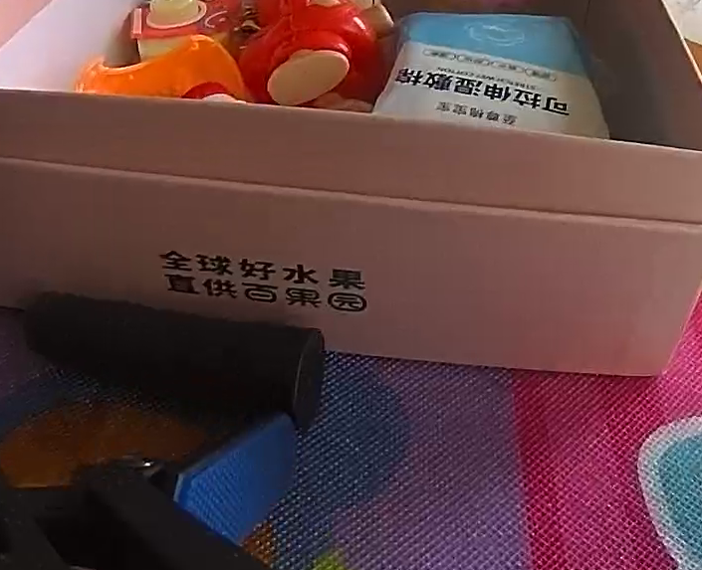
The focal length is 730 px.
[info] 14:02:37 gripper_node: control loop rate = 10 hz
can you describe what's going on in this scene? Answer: a pale pink open box with chinese writing on its side sits on a colorful woven surface, holding a white and blue packet and some red and orange plastic-looking things. in front of it there's a black cylinder, and black and blue parts that look like a gripper show at the lower left.
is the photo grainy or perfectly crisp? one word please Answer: grainy
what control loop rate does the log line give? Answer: the log gives a control loop rate of 10 hz.
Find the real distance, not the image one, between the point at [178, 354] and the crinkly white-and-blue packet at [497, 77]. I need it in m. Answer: About 0.112 metres apart.
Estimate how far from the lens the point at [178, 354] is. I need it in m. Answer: That's 0.169 metres.
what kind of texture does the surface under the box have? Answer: it has a fine woven, mesh-like texture.
